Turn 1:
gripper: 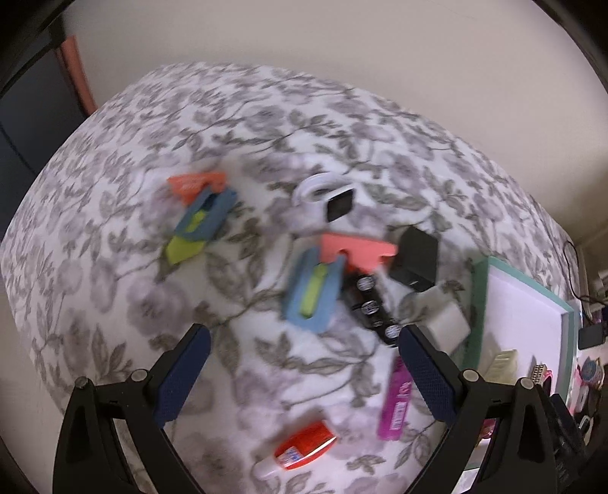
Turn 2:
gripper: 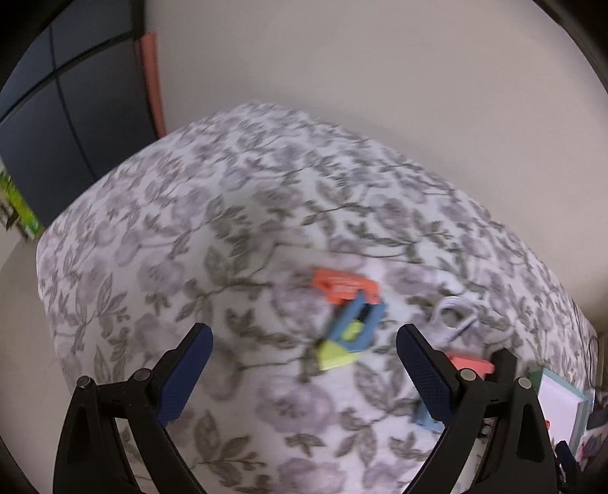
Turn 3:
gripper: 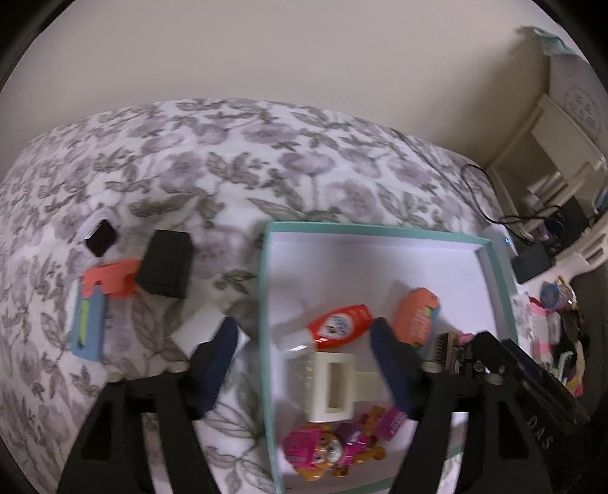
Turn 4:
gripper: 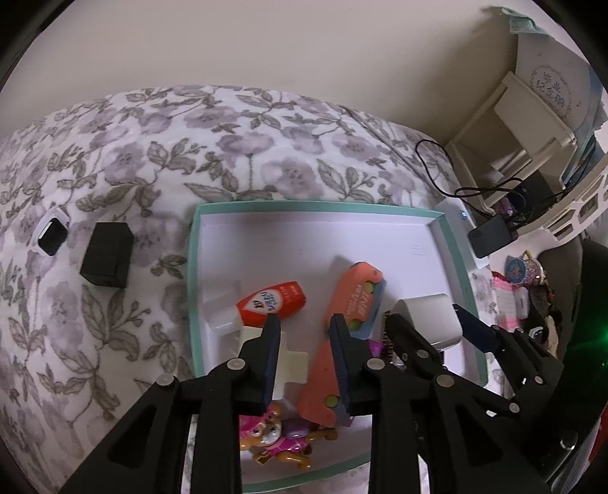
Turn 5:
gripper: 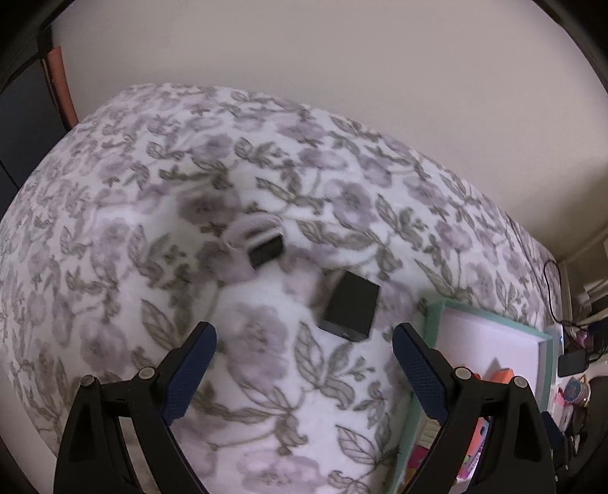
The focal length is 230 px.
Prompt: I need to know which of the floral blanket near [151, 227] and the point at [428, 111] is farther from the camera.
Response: The point at [428, 111] is the more distant one.

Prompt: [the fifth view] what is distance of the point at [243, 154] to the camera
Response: About 28.3 centimetres.

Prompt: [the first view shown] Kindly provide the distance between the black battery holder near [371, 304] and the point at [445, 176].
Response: It comes to 24.0 centimetres.

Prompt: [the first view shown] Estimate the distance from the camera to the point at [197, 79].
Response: About 34.7 centimetres.

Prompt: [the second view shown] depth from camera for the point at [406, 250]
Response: The point at [406, 250] sits about 28.9 centimetres away.

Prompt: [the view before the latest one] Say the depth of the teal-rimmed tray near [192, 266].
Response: Close to 16.0 centimetres.

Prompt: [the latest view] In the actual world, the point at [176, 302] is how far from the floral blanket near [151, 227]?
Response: Roughly 9.6 centimetres.

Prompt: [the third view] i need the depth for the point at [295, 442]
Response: It's about 11.9 centimetres away.

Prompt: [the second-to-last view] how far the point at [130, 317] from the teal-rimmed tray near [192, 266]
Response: approx 7.7 centimetres

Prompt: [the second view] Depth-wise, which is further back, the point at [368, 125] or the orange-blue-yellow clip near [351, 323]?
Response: I think the point at [368, 125].

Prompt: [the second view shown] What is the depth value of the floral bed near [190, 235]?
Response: The floral bed near [190, 235] sits about 27.8 centimetres away.

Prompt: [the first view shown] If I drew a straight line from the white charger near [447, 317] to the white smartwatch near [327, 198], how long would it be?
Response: I get 15.3 centimetres.

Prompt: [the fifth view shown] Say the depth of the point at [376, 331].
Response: Depth: 20.7 centimetres.

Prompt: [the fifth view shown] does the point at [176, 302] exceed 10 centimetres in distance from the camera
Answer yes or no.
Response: yes

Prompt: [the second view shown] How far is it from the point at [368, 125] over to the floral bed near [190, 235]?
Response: They're about 43.5 centimetres apart.

